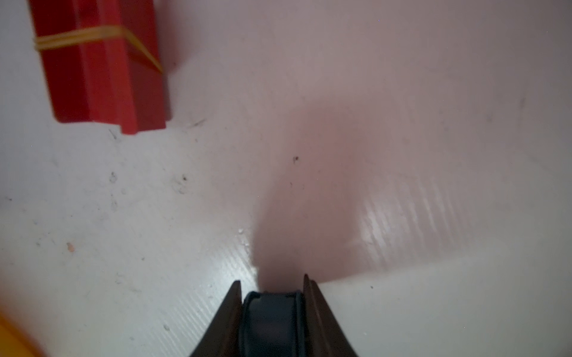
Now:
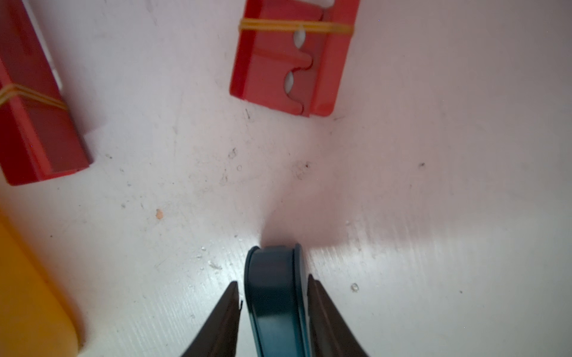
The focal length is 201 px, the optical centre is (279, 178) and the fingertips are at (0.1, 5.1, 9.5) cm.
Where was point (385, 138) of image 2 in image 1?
[251, 135]
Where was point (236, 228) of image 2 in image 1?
[140, 251]
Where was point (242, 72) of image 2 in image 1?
[69, 96]
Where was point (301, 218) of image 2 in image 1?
[196, 233]
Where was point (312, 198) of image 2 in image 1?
[200, 211]
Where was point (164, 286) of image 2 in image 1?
[98, 313]
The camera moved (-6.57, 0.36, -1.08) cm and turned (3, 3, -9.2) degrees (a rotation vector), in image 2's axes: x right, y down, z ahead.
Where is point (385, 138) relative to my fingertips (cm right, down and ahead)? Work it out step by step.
Match in image 1: (251, 135)
Lens distortion: small
With the camera's turn undone = (251, 135) rotated by (-3, -3, 9.2) degrees = (247, 141)
Disparity in x = 247 - 385 = -138 px
Pixels from centre = 247 - 279 = -32 px
Depth = (focal length * move right - pixels from centre * move ahead) / disparity = (201 * (-6.57) - (-32) * (-1.08)) / (-138) = (-1320.57 - 34.56) / (-138) = -1355.13 / (-138) = 9.8 cm
Right of the camera ≈ 5.2 cm
Down from the camera ≈ -1.8 cm
From the fingertips = (right, down, depth) - fingertips = (5.2, -1.8, 9.8) - (0.1, 5.1, 9.5) = (5.1, -6.9, 0.3) cm
Is that point where the fingertips would close? no
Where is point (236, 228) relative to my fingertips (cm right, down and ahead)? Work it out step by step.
Match in image 1: (140, 251)
Lens distortion: small
With the camera's turn undone = (140, 251) rotated by (-3, -3, 9.2) degrees = (110, 241)
Disparity in x = 110 - 236 = -126 px
Pixels from centre = 110 - 279 = -169 px
Depth = (focal length * move right - pixels from centre * move ahead) / disparity = (201 * (-6.57) - (-169) * (-1.08)) / (-126) = (-1320.57 - 182.52) / (-126) = -1503.09 / (-126) = 11.9 cm
Right of the camera ≈ -2.5 cm
Down from the camera ≈ 2.8 cm
From the fingertips = (right, down, depth) - fingertips = (-2.5, 2.8, 11.9) - (0.1, 5.1, 9.5) = (-2.6, -2.3, 2.4) cm
Is that point where the fingertips would close? no
